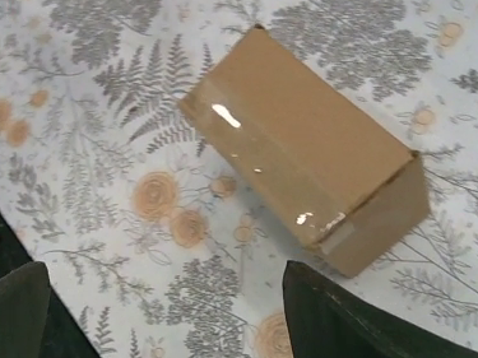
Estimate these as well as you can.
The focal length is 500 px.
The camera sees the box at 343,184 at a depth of 0.218 m.
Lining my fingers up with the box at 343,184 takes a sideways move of 0.077 m right.
